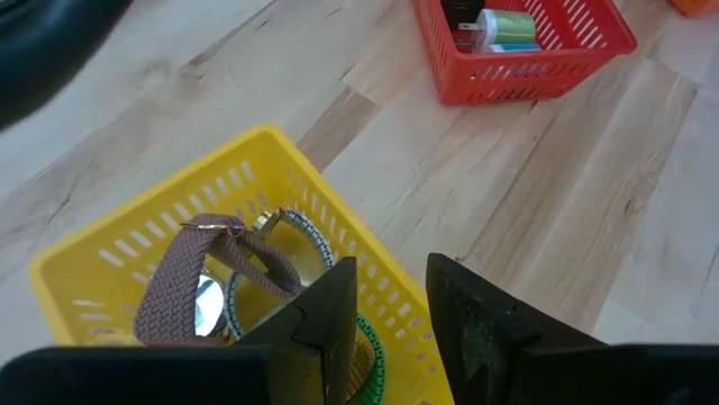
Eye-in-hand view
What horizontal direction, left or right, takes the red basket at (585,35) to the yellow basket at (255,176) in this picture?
Left
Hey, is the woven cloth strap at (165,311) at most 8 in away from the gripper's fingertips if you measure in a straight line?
Yes
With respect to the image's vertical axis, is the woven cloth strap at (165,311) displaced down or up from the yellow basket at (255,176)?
Down
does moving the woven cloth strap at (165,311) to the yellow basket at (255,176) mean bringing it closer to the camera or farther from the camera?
Farther
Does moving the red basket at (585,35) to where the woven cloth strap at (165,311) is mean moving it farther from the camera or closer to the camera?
Closer
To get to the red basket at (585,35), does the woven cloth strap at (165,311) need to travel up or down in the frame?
Up
